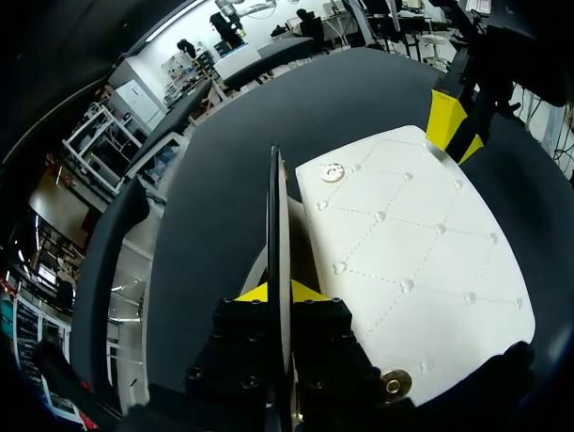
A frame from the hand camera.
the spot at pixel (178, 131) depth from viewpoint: 116.5 cm
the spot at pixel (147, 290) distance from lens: 126.1 cm
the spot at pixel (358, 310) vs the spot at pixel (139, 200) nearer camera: The spot at pixel (358, 310)
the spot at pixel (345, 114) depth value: 29.1 cm
